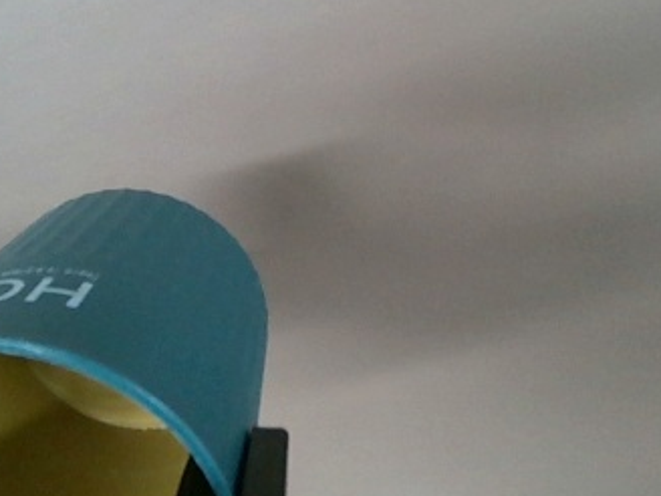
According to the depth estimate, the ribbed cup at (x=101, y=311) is 132 mm from the camera.
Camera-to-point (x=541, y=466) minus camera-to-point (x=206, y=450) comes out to 242 mm.
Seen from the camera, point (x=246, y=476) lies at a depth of 140 mm.
